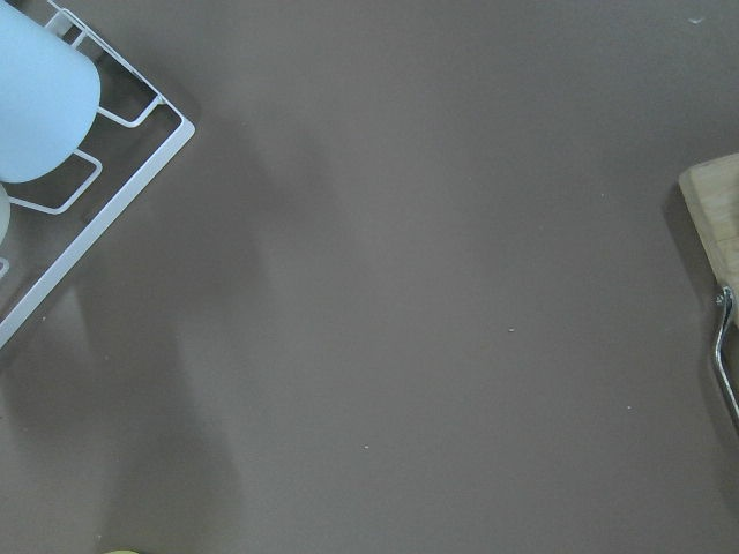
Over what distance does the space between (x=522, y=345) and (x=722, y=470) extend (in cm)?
10.9

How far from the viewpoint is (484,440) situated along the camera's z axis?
27.8 cm

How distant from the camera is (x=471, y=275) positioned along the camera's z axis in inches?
11.53

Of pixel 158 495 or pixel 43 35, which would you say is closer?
pixel 43 35

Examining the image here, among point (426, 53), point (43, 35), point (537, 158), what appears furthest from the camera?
point (426, 53)

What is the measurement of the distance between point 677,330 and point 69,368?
0.343 metres

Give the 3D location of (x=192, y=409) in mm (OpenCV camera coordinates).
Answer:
(-102, 74, 309)

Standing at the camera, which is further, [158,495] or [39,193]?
[39,193]

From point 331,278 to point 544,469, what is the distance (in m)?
0.150

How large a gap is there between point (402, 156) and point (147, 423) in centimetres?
21.4

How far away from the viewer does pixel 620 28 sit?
30.0cm

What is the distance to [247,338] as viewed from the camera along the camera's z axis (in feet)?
1.016

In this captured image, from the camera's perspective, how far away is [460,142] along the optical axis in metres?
0.306

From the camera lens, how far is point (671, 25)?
0.968 ft

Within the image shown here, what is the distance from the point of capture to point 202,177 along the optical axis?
331mm

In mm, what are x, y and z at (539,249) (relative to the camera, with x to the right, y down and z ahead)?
(91, -16, 289)

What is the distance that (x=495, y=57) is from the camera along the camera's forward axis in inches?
12.20

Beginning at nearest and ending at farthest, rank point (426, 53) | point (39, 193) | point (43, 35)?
point (43, 35) < point (426, 53) < point (39, 193)

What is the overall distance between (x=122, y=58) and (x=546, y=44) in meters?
0.268

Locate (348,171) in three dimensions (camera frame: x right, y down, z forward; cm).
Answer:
(-1.3, -6.4, 31.5)

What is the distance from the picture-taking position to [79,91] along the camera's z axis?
25.2 centimetres

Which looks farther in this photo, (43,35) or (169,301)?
(169,301)

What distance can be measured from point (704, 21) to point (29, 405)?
451mm
